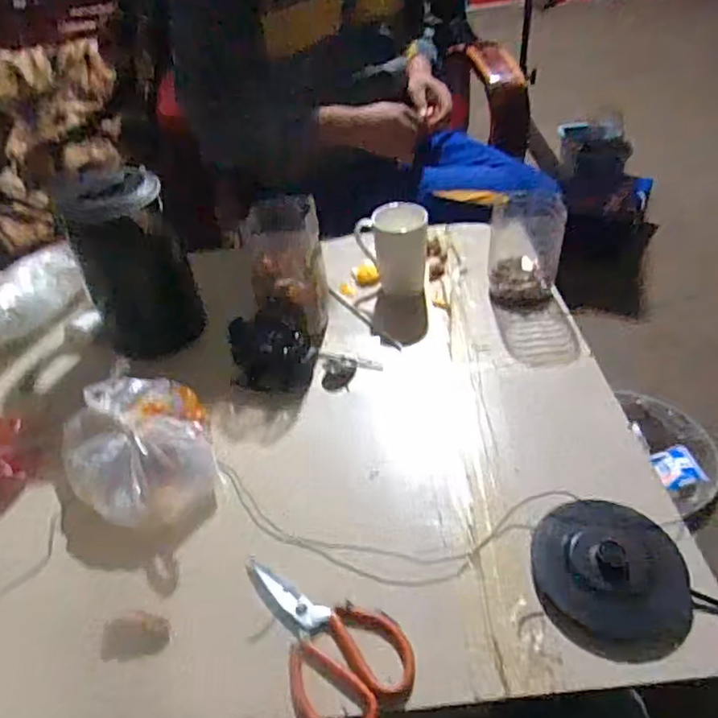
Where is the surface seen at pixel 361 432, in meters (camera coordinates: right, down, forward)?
(0.003, 0.091, 0.753)

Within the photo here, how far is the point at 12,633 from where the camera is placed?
59.6 centimetres

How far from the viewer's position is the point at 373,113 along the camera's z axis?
105.8cm

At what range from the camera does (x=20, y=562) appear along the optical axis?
65.6 centimetres

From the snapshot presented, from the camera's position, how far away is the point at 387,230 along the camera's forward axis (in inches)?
34.74

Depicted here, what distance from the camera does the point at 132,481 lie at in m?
0.657

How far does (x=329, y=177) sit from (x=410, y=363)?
1.545 ft

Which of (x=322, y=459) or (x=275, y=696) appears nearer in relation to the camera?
(x=275, y=696)

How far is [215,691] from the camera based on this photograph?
0.555 metres

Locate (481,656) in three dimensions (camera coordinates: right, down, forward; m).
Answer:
(0.110, 0.266, 0.546)

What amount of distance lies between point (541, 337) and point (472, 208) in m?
0.386

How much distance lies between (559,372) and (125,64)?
124.9 cm

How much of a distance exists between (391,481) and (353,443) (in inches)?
2.86

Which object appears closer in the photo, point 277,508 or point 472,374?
point 277,508

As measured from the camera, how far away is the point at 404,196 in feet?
3.613

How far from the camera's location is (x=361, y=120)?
3.490 ft

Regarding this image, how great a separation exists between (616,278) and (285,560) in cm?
137.9

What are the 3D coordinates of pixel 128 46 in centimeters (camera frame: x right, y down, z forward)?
(-53.6, -72.7, 142.2)

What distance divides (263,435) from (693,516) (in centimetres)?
63.0

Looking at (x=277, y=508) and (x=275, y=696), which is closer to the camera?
(x=275, y=696)

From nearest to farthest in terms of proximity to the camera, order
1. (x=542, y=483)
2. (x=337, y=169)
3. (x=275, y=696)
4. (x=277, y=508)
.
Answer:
(x=275, y=696) < (x=277, y=508) < (x=542, y=483) < (x=337, y=169)

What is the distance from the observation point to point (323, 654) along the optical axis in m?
0.548

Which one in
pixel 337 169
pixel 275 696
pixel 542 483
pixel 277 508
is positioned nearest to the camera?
pixel 275 696
